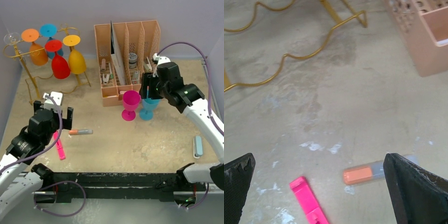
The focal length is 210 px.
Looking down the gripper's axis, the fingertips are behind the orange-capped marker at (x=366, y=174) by 0.080 metres.
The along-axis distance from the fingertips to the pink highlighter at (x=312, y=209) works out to 0.039 metres.
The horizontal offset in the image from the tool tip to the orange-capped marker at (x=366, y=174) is 0.057 metres right.
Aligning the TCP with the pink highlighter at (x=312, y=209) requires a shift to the left.
